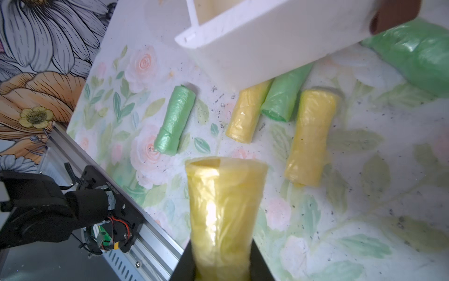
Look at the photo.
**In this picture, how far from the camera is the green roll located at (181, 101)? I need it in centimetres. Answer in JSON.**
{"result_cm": 25.1}

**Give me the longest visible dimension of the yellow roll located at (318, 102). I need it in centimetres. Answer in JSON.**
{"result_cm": 10.0}

